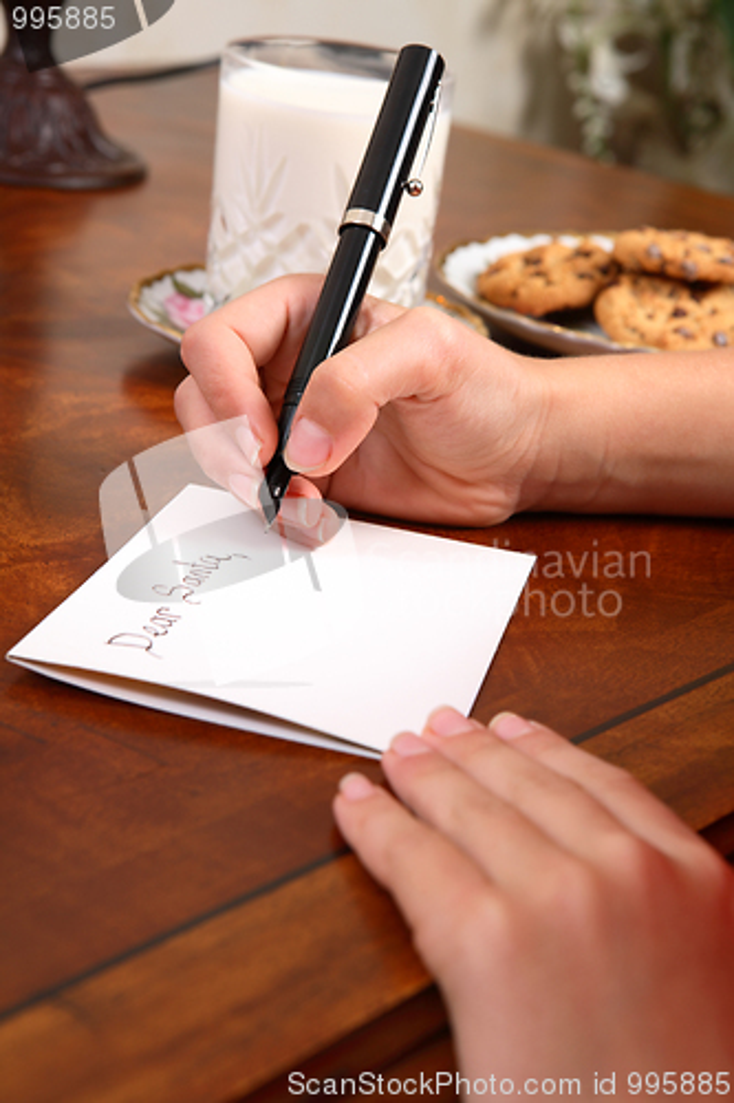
Of the pair the black pen located at (362,237) and the decorative saucer located at (190,301), the one farther out is the decorative saucer.
Relative to the camera, the spot at pixel (455,510) sits at a depth of 49 cm.
Ranking the chocolate chip cookie located at (547,279) and the spot at pixel (296,632) by depth, the farther comes out as the chocolate chip cookie located at (547,279).
From the viewpoint of this photo, the pen clip located at (426,148) is 52 cm away.
Seen from the camera, the spot at pixel (201,534) lies at a depth of 47 cm.
Between the chocolate chip cookie located at (547,279) and the pen clip located at (426,148), the distance is 9 cm.
